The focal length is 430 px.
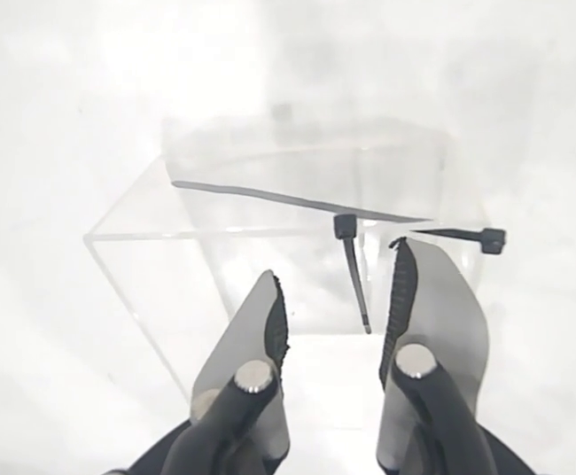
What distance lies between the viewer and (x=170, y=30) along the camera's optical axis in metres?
0.11

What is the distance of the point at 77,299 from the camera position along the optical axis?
180 mm

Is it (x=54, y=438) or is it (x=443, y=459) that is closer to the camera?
(x=443, y=459)

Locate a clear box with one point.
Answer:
(148, 260)

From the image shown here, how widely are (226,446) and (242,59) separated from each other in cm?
9.2

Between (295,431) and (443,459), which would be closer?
(443,459)

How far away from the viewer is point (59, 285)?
0.579 ft

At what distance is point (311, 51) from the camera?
0.349 feet

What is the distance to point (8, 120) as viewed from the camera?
0.13m

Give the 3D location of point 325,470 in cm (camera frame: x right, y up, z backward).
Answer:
(2.9, -16.3, -25.8)

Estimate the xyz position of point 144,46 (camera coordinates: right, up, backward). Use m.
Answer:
(-0.035, 0.048, -0.113)

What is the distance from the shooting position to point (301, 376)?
194mm

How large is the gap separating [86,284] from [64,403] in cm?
11.4

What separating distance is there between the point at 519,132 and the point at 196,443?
112 mm

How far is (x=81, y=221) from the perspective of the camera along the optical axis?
0.501 feet

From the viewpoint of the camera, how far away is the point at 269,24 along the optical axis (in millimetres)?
105

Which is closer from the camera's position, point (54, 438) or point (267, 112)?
point (267, 112)

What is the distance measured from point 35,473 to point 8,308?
21.9cm
